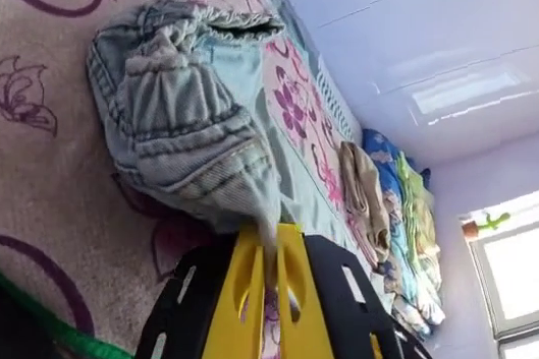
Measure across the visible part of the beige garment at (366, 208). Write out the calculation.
Physical span ~ 72.3 cm
Endpoints: (350, 141), (380, 261)
Span in the image = sqrt((380 - 350)**2 + (261 - 141)**2) = 124 px
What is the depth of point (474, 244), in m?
2.44
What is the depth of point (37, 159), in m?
0.22
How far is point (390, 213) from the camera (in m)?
1.89
